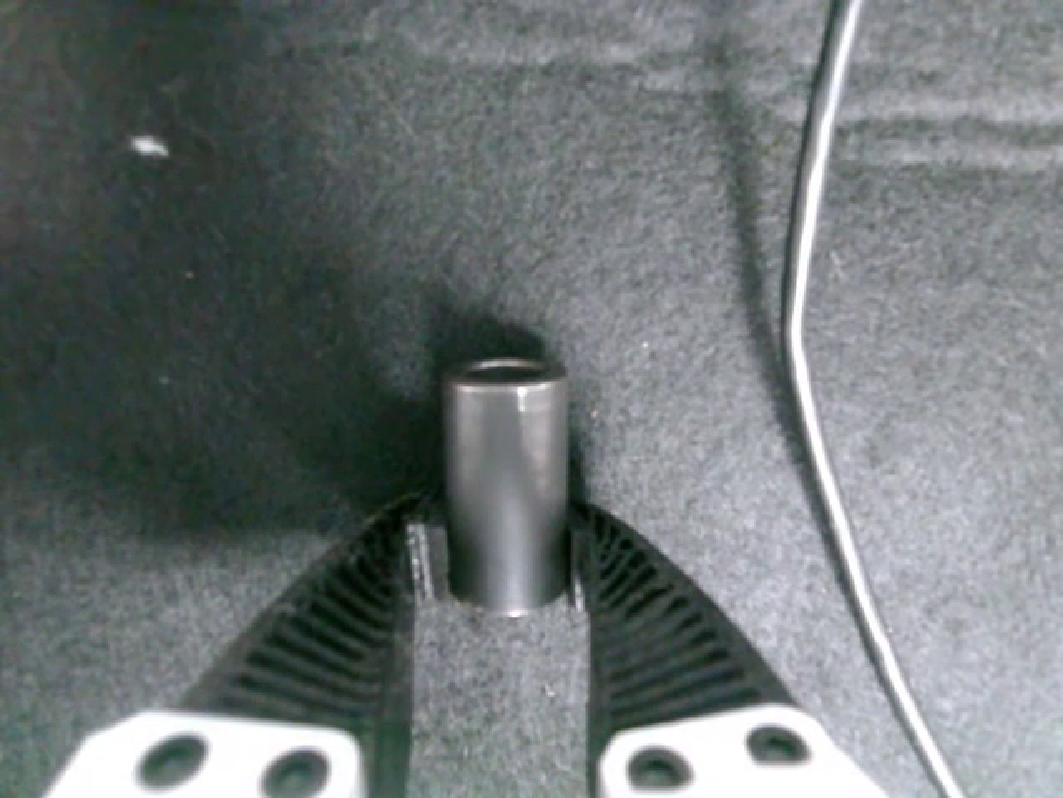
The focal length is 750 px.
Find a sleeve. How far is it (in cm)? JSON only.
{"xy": [505, 472], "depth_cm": 10.7}
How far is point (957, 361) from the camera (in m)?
0.123
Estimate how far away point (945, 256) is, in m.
0.120
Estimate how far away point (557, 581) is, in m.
0.114
